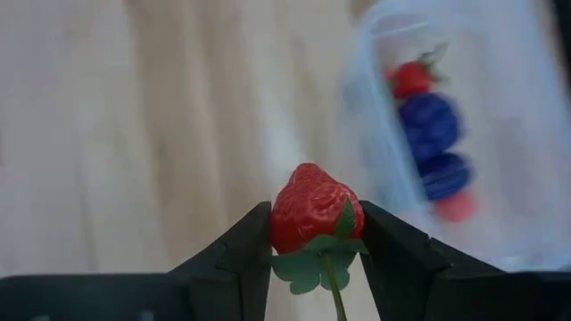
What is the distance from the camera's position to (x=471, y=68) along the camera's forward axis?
26.9cm

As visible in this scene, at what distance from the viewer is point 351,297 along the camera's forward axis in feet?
0.735

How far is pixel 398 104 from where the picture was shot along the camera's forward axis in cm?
21.9

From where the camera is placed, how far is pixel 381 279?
81 mm

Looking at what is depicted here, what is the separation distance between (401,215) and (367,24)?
0.543 feet

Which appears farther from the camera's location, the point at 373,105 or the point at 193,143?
the point at 373,105

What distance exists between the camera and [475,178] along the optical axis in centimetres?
25.8

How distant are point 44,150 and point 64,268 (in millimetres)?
79

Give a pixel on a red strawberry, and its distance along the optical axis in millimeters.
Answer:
(314, 212), 85 millimeters

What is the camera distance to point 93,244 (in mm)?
190

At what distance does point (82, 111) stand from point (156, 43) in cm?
7.0

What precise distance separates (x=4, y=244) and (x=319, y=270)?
20.6 cm

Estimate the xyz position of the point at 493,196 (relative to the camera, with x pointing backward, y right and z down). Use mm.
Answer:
(-260, 188, 31)

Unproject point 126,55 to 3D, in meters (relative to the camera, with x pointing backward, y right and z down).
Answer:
(-0.205, -0.115, -0.076)

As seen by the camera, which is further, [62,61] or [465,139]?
[465,139]

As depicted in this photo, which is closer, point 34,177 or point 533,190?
point 34,177

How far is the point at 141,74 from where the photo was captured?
8.12 inches

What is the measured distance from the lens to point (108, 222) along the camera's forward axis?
19.3cm
